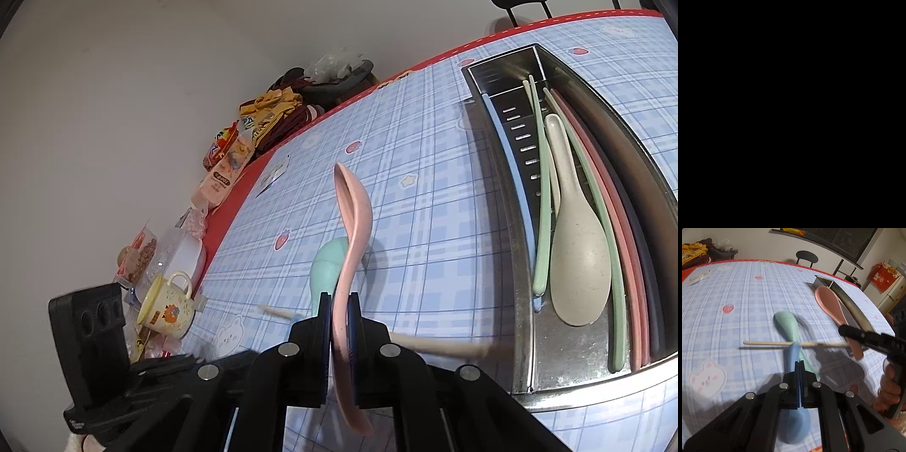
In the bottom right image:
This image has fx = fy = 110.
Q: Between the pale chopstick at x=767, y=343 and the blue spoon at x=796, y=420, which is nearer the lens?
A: blue spoon
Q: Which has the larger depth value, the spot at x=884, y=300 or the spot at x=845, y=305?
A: spot at x=884, y=300
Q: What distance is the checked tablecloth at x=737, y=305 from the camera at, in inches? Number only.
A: 7.4
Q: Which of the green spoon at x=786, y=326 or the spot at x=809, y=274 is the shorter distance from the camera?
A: green spoon at x=786, y=326
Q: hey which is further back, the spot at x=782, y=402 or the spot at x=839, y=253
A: spot at x=839, y=253
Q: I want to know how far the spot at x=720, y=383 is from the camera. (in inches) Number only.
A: 4.2
